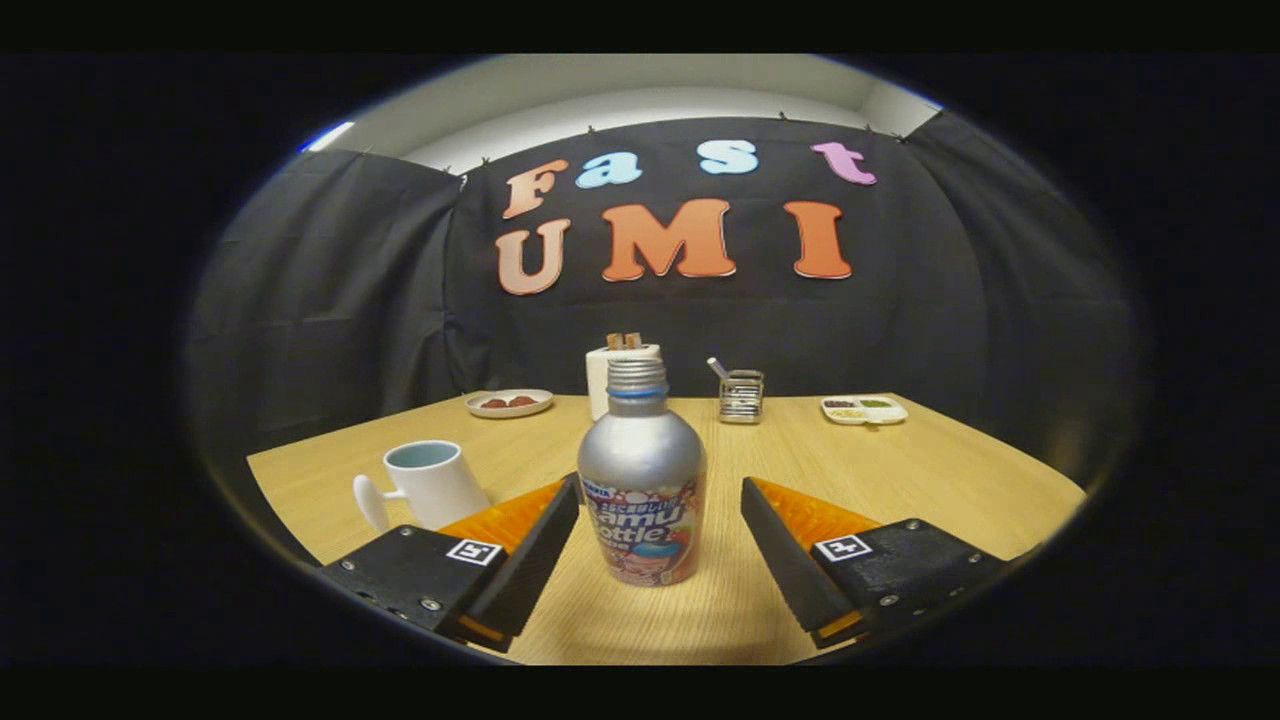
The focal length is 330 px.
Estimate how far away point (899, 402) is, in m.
0.639
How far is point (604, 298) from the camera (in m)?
0.909
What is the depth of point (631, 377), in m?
0.168
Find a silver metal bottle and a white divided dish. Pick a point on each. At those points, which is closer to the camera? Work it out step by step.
Silver metal bottle: pixel (641, 470), depth ≈ 15.7 cm
White divided dish: pixel (864, 408), depth ≈ 58.3 cm
Depths: 15.7 < 58.3
Closer to the camera: silver metal bottle
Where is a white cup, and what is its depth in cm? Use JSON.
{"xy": [428, 483], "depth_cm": 22.3}
